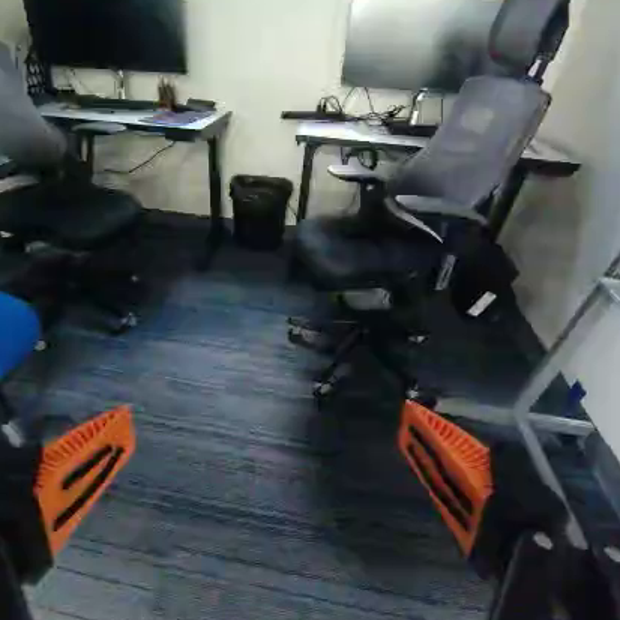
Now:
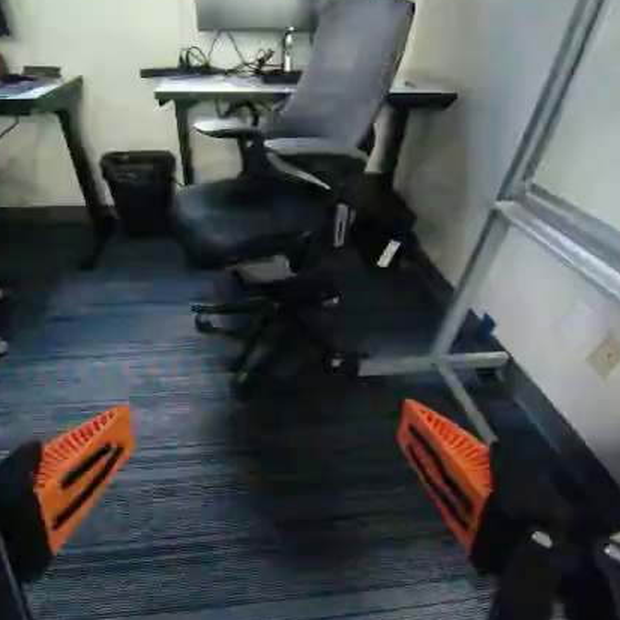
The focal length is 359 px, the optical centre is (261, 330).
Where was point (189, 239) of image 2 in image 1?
[311, 265]
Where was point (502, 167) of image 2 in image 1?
[615, 244]
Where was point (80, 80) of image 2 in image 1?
[230, 114]
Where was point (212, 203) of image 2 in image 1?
[332, 236]
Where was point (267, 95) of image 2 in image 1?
[391, 145]
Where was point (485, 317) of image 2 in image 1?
[575, 385]
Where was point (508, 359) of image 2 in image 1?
[592, 430]
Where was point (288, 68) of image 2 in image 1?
[414, 122]
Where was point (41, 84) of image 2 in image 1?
[202, 116]
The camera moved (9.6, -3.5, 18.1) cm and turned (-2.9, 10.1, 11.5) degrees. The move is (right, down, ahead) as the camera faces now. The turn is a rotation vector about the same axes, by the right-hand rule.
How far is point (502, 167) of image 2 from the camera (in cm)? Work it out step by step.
Match in image 1: (615, 244)
Lens distortion: too large to triangulate
Depth by eye ≈ 125.8 cm
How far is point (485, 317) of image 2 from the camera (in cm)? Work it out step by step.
Match in image 1: (575, 385)
Lens distortion: small
Without the rotation = (575, 385) rotated by (2.9, -10.1, -11.5) degrees = (479, 311)
Shift in x = 479 − 485 = -6 px, too small to triangulate
Depth by eye ≈ 136.9 cm
